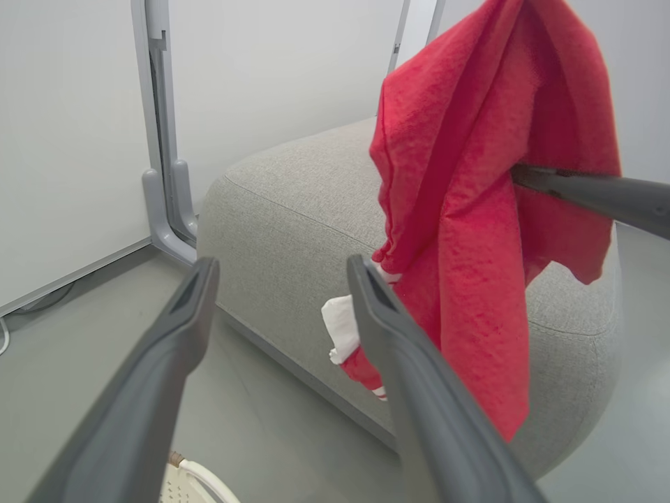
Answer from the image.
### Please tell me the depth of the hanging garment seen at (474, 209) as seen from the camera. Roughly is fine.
8 in.

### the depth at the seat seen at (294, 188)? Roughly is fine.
18 in.

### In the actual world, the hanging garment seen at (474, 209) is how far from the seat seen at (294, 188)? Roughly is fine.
12 in.

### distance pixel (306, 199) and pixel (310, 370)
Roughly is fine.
10 in.

